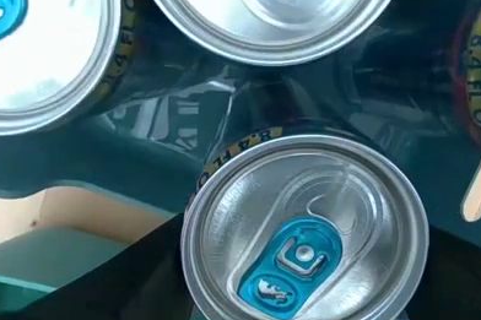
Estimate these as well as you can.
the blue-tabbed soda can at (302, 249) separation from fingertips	28 millimetres
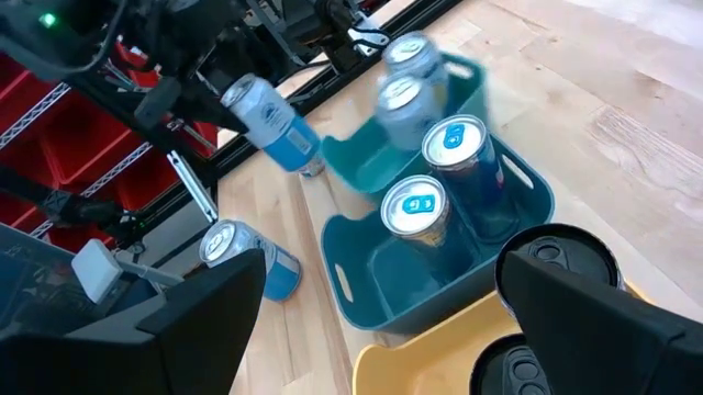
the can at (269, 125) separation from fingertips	332 millimetres
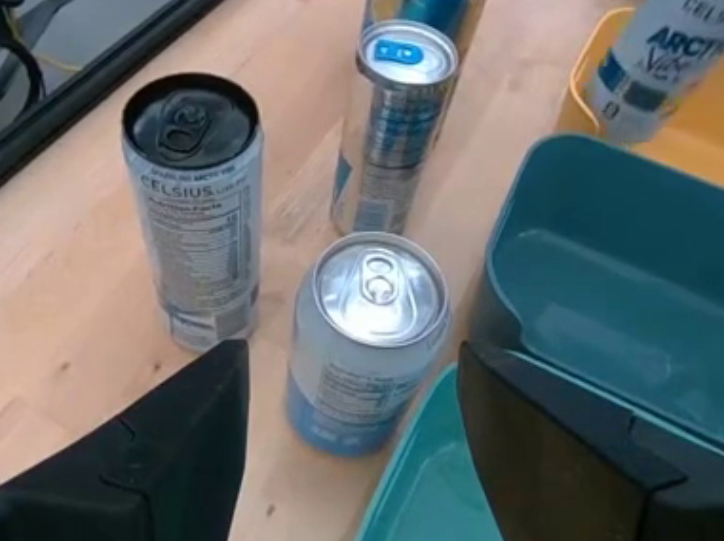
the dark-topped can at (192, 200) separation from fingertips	152 millimetres
